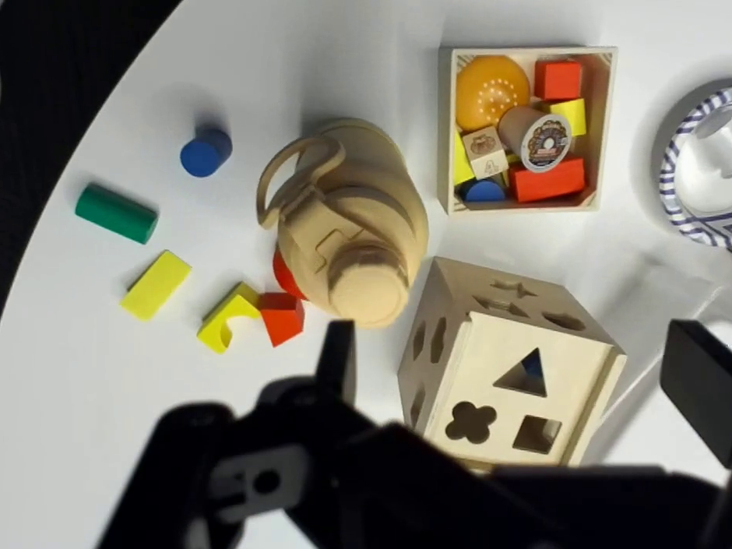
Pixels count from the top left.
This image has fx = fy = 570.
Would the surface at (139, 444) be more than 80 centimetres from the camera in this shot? no
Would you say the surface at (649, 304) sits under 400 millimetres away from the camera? no
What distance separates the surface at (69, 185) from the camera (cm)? I'd estimate 51.3 centimetres.
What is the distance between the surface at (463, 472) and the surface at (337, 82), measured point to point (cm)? Approximately 45.3 centimetres.
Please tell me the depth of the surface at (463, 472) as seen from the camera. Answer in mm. The depth is 87 millimetres.
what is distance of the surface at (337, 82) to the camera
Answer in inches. Estimated at 19.4 inches.
